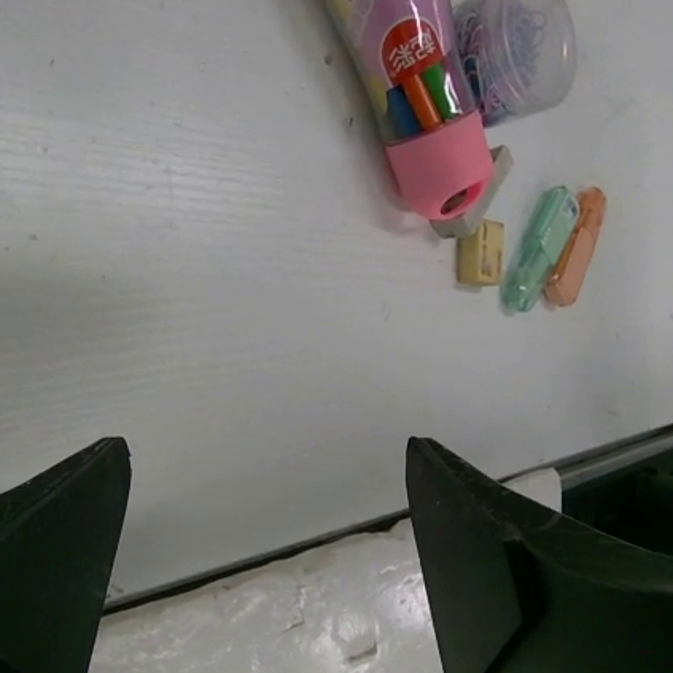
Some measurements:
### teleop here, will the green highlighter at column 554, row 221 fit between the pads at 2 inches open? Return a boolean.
True

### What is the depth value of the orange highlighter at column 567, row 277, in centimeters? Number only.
36.7

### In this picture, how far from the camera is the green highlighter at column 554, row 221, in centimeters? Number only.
35.7

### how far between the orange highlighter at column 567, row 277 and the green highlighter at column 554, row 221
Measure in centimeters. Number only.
3.4

